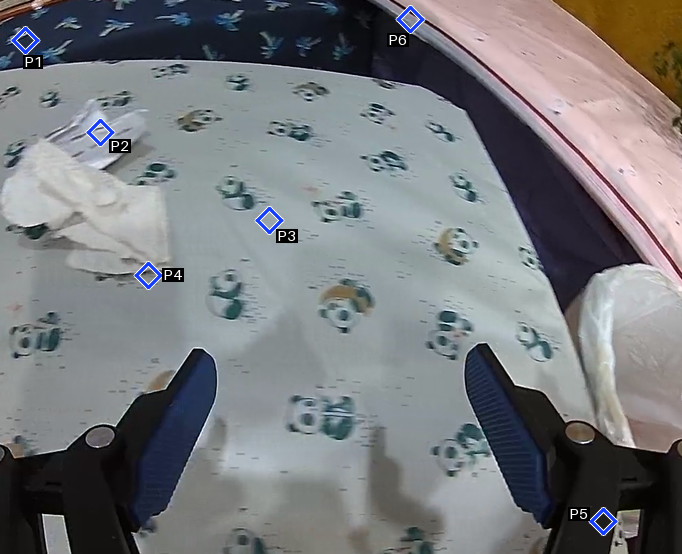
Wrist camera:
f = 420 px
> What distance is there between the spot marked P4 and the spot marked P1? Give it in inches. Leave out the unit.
18.9
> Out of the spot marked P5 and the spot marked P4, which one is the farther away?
spot marked P4
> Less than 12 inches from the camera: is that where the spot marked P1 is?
No.
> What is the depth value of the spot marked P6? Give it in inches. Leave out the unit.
19.8
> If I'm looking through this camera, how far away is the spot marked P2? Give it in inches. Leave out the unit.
9.3
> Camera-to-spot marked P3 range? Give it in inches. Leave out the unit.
10.7
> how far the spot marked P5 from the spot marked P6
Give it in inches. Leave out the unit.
24.0
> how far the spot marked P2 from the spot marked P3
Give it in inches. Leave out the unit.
5.3
